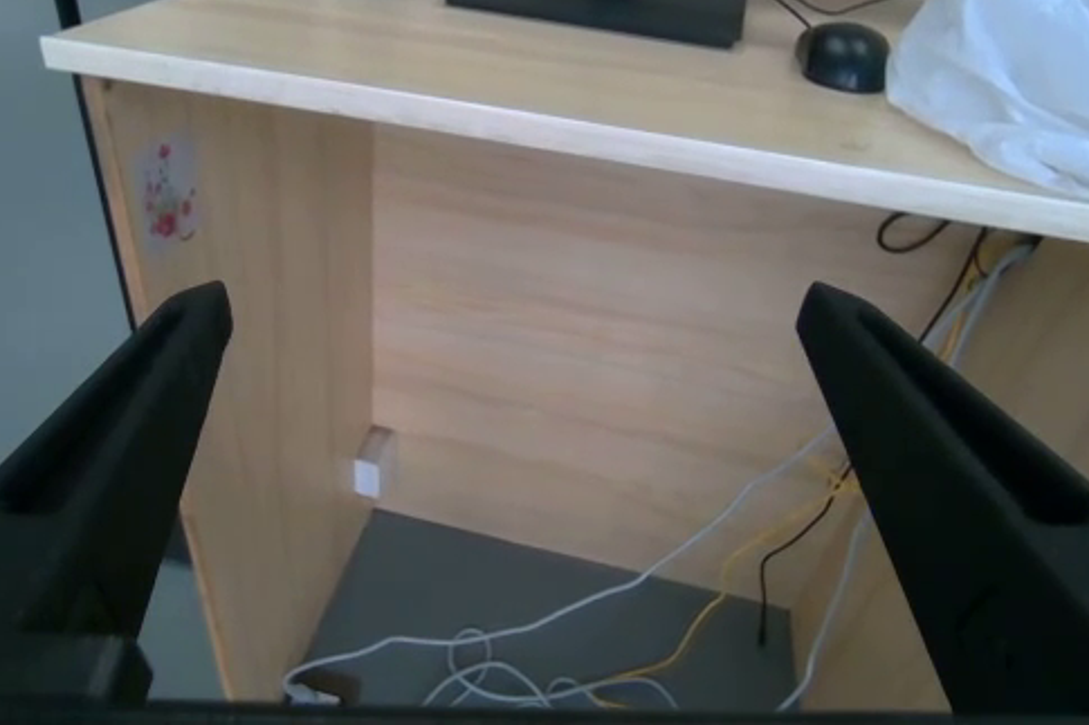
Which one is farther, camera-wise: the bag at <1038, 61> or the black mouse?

The black mouse.

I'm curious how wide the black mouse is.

5.3 cm.

